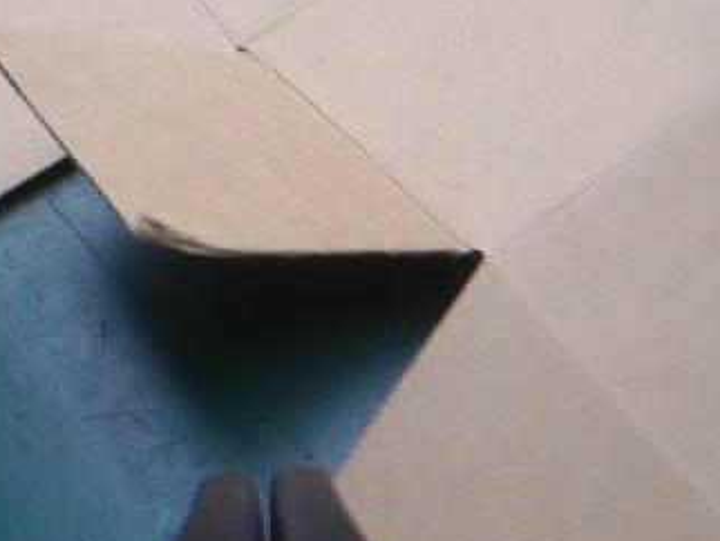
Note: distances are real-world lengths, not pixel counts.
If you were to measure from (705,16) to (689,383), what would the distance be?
110 mm

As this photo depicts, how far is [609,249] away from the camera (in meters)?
0.277

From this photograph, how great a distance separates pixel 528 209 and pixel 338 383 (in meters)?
0.067

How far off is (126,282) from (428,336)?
2.99 inches

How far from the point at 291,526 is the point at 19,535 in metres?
0.161

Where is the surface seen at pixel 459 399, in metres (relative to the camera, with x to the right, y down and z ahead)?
(0.023, 0.030, 0.258)

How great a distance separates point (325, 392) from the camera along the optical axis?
25.9 cm

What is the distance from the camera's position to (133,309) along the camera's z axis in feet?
0.884

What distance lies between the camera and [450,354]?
0.263 m

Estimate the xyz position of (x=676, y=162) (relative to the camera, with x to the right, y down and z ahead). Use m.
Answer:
(0.079, -0.027, 0.289)

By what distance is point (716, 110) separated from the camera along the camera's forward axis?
0.297 m

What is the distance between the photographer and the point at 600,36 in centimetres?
30.9

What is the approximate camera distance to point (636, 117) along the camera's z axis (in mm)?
296

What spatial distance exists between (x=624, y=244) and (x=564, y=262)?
0.016 metres

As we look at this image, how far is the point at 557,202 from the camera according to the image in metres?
0.284

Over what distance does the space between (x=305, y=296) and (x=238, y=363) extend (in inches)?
0.95

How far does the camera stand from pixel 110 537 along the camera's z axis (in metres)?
0.242

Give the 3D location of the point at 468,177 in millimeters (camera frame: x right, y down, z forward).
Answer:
(28, -24, 287)
